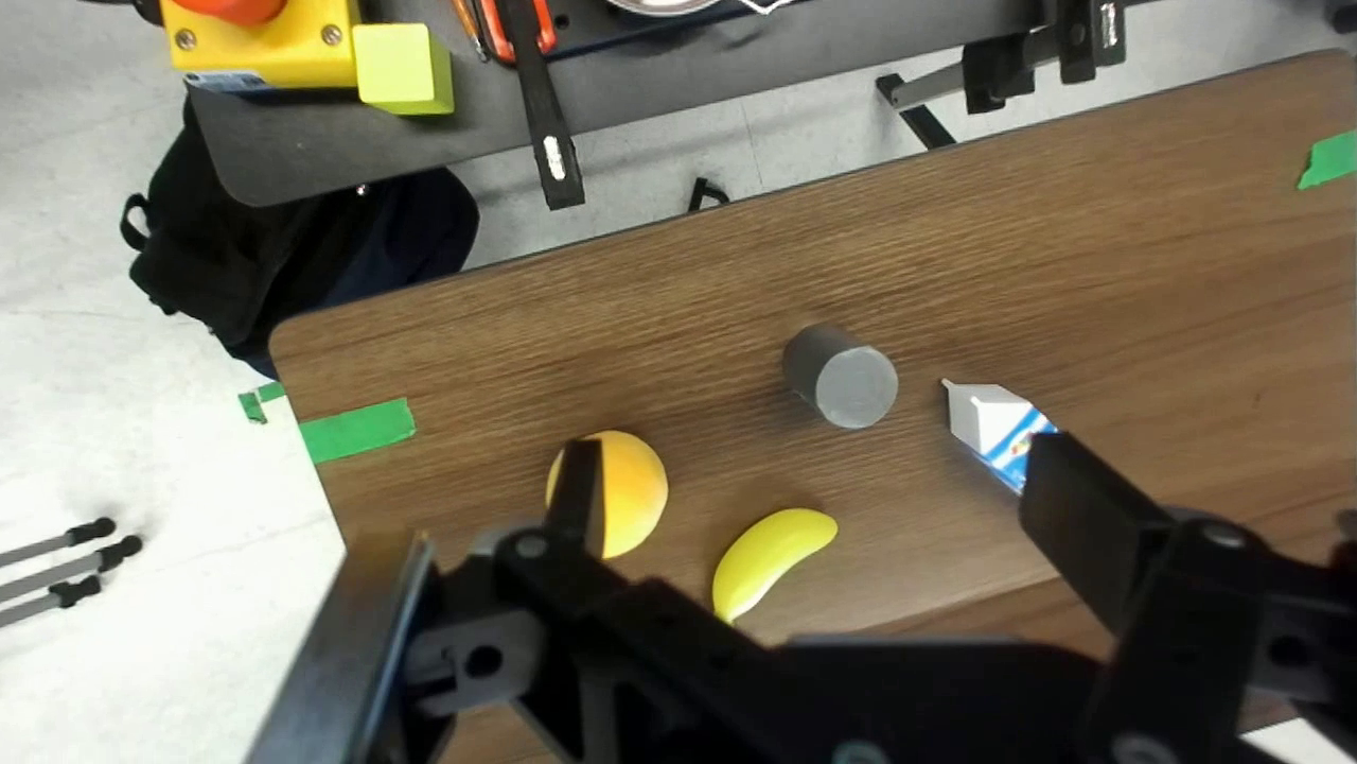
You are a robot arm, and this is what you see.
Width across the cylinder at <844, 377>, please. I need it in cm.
4.1 centimeters.
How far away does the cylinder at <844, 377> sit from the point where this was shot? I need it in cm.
39.7 centimeters.
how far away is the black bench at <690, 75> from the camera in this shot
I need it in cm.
39.7 centimeters.
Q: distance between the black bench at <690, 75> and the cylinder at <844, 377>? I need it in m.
0.173 meters.
